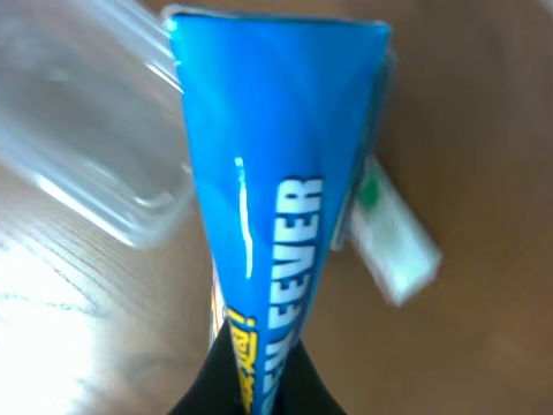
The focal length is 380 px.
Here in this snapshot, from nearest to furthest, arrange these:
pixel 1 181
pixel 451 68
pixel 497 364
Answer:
1. pixel 1 181
2. pixel 451 68
3. pixel 497 364

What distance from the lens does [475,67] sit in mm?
388

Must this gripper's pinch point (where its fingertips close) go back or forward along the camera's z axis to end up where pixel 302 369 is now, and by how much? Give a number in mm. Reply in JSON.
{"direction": "back", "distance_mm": 29}

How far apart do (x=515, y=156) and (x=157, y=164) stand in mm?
367

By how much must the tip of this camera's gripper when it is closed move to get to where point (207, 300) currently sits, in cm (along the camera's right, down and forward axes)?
(-6.0, 5.3, 25.7)

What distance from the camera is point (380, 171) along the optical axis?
37.5 centimetres

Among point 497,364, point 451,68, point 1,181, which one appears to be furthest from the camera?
point 497,364

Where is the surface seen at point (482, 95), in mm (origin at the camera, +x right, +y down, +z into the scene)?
(211, -116, 392)

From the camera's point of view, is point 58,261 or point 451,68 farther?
point 451,68

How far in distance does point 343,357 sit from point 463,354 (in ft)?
0.432

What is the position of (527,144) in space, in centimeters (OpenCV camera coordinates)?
(26.4, -6.6, 40.5)

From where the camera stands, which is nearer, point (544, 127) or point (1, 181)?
point (1, 181)

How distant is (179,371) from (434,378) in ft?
0.863

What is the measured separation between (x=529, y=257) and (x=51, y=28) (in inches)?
20.59

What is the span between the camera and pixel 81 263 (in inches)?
13.01

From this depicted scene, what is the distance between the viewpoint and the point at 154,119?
0.333 meters

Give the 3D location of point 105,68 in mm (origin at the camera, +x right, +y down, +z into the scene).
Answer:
(-153, -124, 324)

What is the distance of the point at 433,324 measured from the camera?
15.54 inches

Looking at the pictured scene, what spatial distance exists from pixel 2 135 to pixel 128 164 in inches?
4.32

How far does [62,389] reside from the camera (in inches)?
13.08

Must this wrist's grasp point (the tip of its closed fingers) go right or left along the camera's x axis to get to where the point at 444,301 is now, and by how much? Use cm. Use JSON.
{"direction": "right", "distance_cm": 17.8}

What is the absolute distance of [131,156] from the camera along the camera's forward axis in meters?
0.332

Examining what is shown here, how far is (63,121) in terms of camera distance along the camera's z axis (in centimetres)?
32.0

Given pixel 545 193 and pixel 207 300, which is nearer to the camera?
pixel 207 300

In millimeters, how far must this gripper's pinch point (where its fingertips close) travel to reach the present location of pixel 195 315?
274

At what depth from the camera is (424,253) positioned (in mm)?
367

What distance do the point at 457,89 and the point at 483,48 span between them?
4.9cm
